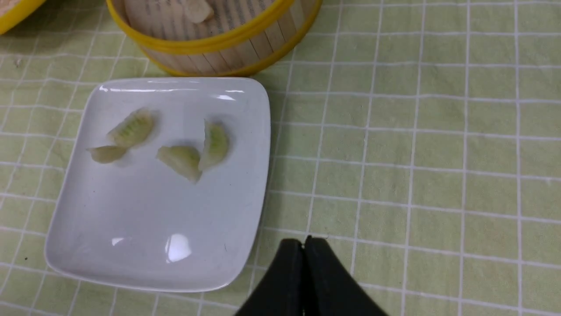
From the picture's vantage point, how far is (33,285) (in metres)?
0.438

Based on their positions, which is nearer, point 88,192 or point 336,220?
point 336,220

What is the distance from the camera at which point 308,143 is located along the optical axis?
425mm

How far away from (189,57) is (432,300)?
0.343m

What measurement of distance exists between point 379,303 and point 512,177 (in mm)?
168

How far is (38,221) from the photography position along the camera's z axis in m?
0.464

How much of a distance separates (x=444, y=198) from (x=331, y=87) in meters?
0.167

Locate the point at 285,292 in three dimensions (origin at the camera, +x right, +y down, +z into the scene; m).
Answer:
(-0.001, 0.027, 0.085)

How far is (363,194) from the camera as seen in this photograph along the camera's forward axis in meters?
0.394

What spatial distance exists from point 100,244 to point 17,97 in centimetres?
26.3

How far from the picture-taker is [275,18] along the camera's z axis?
417mm

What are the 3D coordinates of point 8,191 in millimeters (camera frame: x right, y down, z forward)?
(-344, 32, 489)

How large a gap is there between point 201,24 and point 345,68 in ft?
0.579

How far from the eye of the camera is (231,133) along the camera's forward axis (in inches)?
17.42

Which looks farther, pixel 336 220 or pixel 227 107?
pixel 227 107

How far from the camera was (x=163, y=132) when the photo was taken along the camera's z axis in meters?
0.463

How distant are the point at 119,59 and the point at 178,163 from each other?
0.197 metres

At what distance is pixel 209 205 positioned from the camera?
42.0 cm

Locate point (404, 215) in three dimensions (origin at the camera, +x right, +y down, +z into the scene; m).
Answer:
(0.109, 0.048, 0.379)

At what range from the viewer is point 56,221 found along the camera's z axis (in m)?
0.438

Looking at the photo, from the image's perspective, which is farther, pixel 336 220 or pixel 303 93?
pixel 303 93
